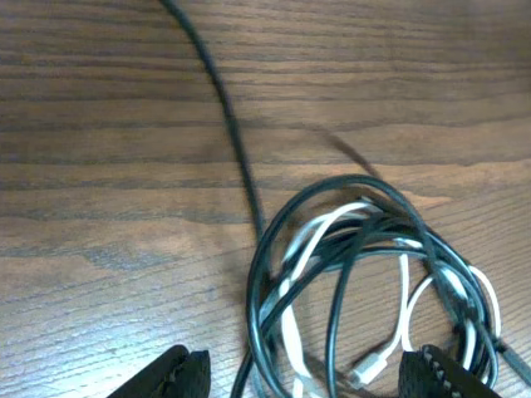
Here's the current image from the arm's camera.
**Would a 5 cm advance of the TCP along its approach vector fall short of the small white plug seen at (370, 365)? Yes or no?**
Yes.

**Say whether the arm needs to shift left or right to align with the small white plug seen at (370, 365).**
right

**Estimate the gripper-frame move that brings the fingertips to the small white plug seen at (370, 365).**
Right 3.8 cm, then down 10.2 cm, then forward 10.4 cm.

